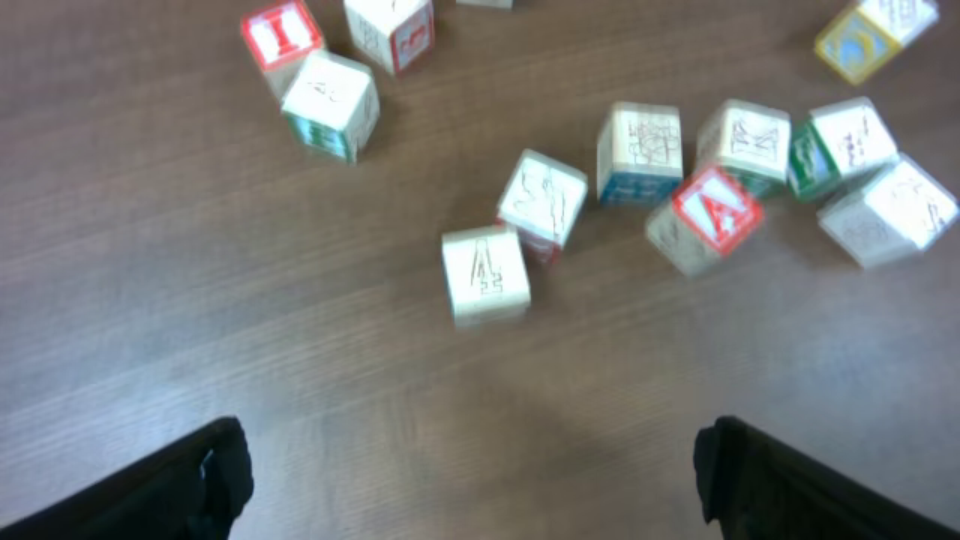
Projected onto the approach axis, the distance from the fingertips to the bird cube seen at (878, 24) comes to 0.190 meters.
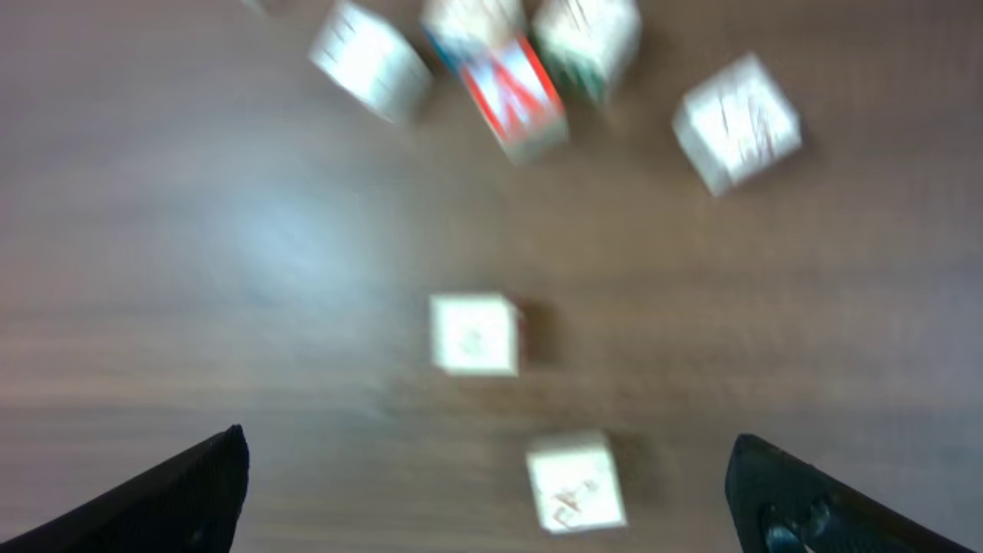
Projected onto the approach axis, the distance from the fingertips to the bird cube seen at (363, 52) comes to 0.160 meters.
